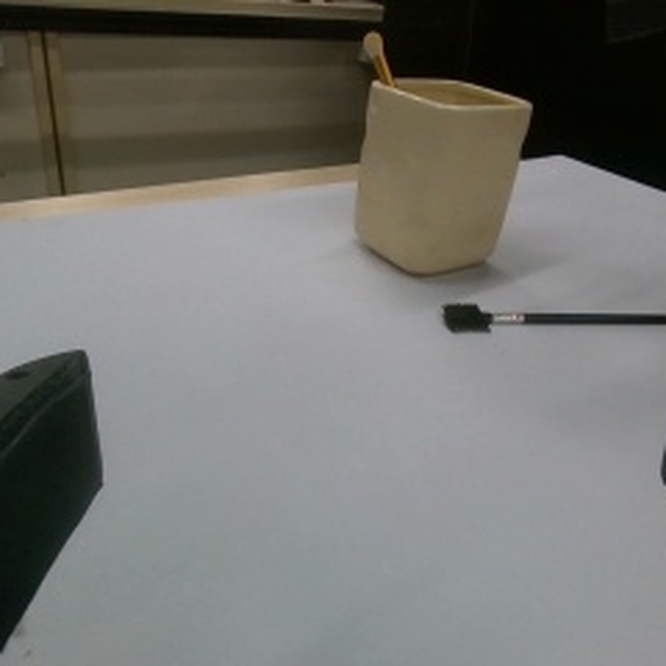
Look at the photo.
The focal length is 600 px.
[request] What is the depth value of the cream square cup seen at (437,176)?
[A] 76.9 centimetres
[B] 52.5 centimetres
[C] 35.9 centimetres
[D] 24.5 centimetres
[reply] C
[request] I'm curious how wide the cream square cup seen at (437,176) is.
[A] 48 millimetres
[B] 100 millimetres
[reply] B
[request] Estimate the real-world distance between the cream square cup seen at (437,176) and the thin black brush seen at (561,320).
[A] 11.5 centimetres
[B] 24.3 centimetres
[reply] A
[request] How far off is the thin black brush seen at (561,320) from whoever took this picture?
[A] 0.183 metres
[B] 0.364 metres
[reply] B
